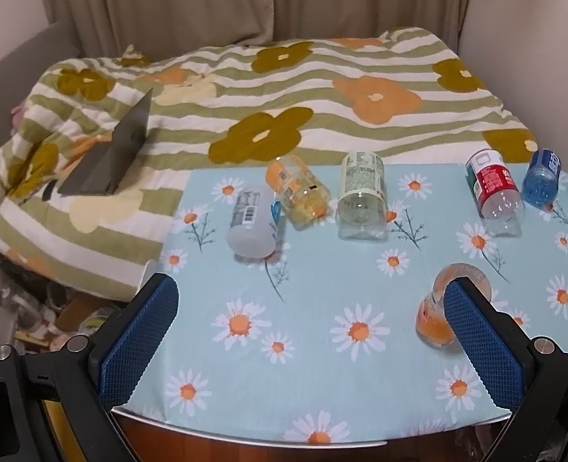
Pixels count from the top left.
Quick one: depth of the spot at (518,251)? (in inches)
About 14.0 in from the camera.

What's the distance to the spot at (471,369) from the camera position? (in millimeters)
It's about 279 mm away.

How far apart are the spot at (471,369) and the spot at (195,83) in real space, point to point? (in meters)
That's roughly 1.214 m.

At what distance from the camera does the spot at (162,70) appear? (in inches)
Approximately 47.7 in.

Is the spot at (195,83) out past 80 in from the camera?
no

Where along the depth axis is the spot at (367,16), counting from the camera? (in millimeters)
Depth: 1279 mm.

